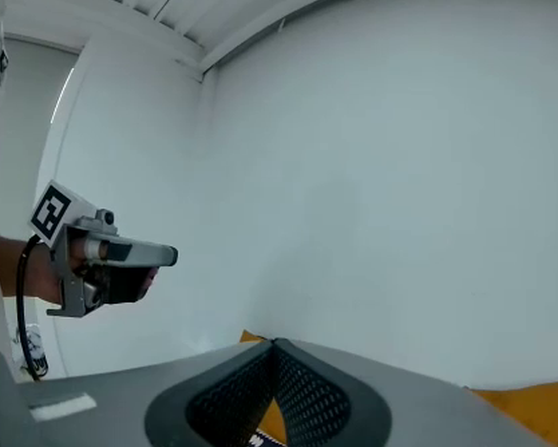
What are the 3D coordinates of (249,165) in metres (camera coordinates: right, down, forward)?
(-0.186, -0.373, 1.268)

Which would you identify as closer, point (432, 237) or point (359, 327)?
point (432, 237)

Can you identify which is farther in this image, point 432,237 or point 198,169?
point 198,169

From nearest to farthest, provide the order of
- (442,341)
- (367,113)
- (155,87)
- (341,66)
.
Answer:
(442,341), (367,113), (341,66), (155,87)

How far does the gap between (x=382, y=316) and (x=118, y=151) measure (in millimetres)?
1831

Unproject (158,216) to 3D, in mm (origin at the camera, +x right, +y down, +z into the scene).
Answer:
(-878, -68, 1351)

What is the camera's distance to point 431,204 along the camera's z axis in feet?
2.222

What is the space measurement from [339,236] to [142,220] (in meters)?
1.288

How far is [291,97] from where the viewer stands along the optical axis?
3.799 ft

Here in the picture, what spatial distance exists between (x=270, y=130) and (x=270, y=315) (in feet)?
3.577

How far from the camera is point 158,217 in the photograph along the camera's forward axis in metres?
1.350

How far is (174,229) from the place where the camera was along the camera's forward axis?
143.0 centimetres

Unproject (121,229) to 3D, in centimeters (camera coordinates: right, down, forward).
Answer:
(-105.2, 1.8, 114.6)

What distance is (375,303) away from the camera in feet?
2.456

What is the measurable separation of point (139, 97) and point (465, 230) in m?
2.138

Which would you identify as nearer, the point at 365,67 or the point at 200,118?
the point at 365,67

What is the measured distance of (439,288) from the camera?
613 millimetres

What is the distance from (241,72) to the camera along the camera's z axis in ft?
4.956

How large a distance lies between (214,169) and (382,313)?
55.97 inches

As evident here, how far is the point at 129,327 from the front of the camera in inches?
42.24

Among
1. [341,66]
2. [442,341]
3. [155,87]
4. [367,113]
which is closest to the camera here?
[442,341]

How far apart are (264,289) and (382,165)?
857mm

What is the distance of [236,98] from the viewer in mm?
1480
